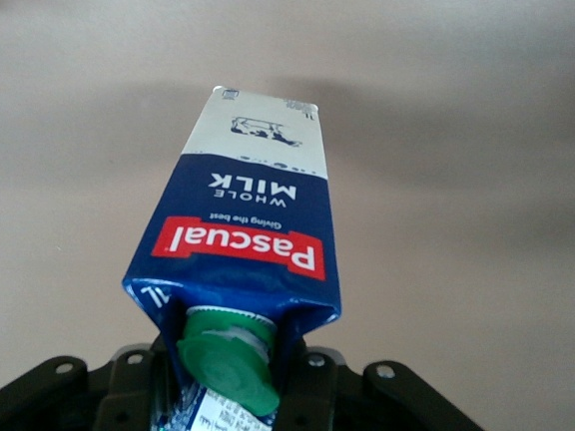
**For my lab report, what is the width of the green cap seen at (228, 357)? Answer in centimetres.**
3 centimetres.

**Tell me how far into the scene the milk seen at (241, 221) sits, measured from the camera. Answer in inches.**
5 inches.

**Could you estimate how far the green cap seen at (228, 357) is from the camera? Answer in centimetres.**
10 centimetres.

